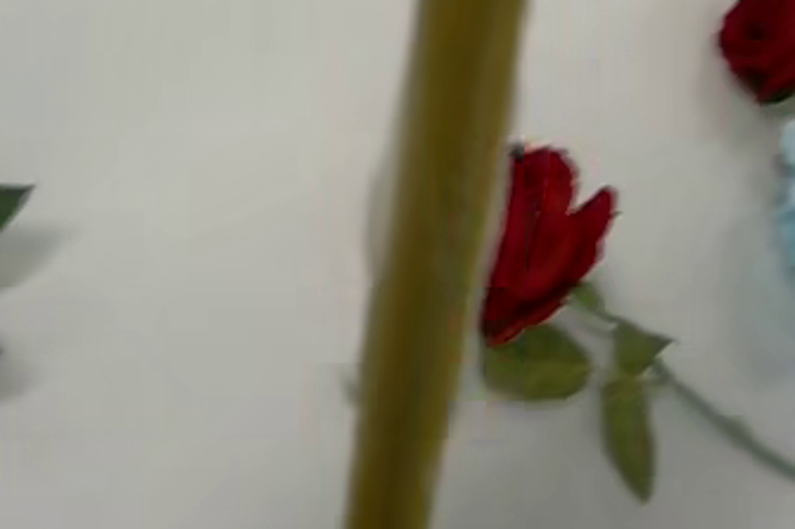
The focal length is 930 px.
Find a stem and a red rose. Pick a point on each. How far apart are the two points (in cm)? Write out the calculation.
Stem: at (729, 428), depth ≈ 48.6 cm
Red rose: at (542, 247), depth ≈ 41.5 cm
Difference across the image ≈ 15.1 cm
Depth difference = 48.6 - 41.5 = 7.1 cm
Distance = √(difference across the image² + depth difference²) = √(15.1² + 7.1²) = 16.7 cm
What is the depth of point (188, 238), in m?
0.42
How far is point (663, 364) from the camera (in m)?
0.49
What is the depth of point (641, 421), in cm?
46.6
